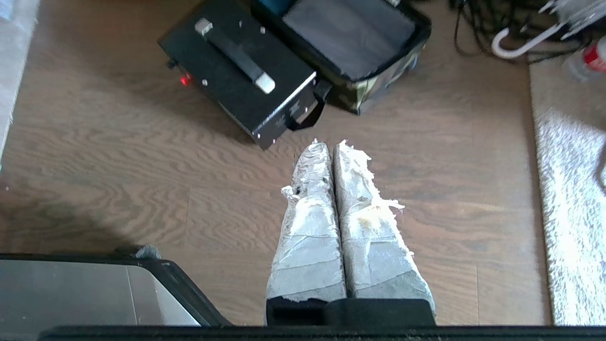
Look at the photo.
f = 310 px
quick q: the spot at pixel (74, 316) farther from cam than the spot at pixel (253, 266)?
Options: No | Yes
=> No
Roughly how far is the spot at pixel (41, 25) from the spot at pixel (273, 28) in the actual scene?
Options: 0.621 m | 0.306 m
=> 0.621 m
Determine whether the spot at pixel (457, 136) is positioned at a distance of less than 0.51 m from the camera.
Options: Yes | No
=> No
Tell me the distance between the camera and the spot at pixel (273, 28).
Options: 0.359 m | 0.586 m
=> 0.586 m
